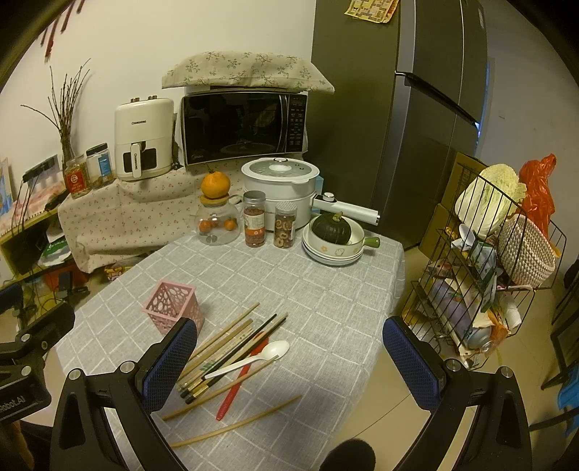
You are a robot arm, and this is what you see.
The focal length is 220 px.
**Give the depth of the spot at pixel (378,214) relative to the camera.**
60.9 centimetres

**Compute the depth of the spot at pixel (321,148) in camera coordinates.**
98.0 centimetres

**If you measured straight from the spot at pixel (217,282) to the spot at pixel (446,402) with a ruler, what would you get?**
50.9 centimetres

**The spot at pixel (217,282) vs the spot at pixel (399,186), which is nearer the lens?**
the spot at pixel (217,282)

